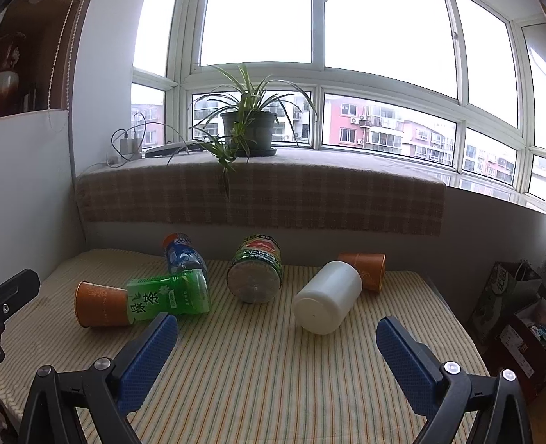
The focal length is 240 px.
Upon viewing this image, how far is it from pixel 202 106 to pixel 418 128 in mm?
1218

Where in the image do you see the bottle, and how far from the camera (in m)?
[170, 297], 0.300 m

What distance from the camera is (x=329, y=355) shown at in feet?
0.89

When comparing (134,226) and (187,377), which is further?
(134,226)

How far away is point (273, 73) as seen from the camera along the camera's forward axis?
1.05 metres

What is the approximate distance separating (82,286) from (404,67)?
1600 mm

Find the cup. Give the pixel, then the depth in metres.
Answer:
[99, 305], 0.258 metres

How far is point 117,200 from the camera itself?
0.51m

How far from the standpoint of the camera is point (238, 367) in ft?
0.83

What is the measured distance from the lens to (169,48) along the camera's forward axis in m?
0.94

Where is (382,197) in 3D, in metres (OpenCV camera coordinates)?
(0.233, -0.055, 0.473)

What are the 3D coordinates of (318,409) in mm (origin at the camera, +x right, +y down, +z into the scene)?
(49, 198, 197)

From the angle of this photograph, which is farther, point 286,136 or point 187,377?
point 286,136

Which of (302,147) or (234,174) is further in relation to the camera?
(302,147)

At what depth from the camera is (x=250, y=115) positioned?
1.837 feet

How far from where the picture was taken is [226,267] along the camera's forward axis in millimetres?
471

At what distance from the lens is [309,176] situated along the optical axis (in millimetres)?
471

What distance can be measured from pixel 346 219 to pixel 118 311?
0.46m

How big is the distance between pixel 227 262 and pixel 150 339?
1.361 feet
